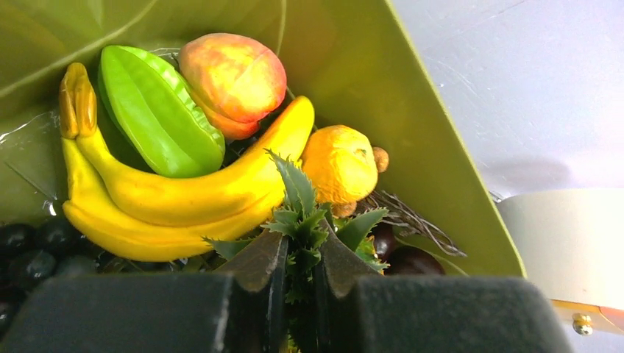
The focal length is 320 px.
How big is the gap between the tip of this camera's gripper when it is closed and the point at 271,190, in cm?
5.3

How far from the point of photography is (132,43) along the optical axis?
0.197m

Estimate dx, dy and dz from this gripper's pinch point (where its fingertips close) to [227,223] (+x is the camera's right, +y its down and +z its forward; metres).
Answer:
(-0.044, 0.006, 0.034)

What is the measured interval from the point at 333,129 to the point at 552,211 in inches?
16.99

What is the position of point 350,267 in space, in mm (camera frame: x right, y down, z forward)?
(12, 23, 83)

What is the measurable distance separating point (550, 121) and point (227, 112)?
1.303 ft

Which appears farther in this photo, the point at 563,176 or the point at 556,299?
the point at 563,176

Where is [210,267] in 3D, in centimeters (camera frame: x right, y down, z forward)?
(-7.3, 6.7, 24.3)

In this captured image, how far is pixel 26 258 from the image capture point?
150 mm

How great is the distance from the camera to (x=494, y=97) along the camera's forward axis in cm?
36.4

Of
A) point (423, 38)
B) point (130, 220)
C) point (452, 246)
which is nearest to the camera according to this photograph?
point (130, 220)

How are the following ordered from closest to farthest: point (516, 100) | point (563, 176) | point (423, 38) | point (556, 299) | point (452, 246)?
point (452, 246) → point (423, 38) → point (516, 100) → point (556, 299) → point (563, 176)

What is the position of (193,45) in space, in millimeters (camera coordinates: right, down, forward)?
(-72, -86, 202)

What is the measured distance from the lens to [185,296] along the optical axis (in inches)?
1.27

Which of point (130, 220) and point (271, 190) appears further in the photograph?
point (271, 190)

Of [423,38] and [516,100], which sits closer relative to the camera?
[423,38]

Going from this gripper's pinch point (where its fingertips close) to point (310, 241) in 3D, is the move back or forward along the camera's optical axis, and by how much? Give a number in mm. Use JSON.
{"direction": "back", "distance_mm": 35}

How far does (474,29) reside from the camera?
0.283m

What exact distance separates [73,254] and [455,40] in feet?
1.120

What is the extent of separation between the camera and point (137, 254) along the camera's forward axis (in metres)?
0.166

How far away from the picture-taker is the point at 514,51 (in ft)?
0.973

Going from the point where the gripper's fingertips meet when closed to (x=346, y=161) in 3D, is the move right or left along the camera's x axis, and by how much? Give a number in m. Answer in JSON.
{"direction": "right", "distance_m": 0.029}

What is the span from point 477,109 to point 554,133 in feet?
0.381

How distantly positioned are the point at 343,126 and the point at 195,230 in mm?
126

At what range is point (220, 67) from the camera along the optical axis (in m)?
0.196

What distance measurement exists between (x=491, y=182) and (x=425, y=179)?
16.99 inches

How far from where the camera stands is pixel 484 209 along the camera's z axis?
24.5cm
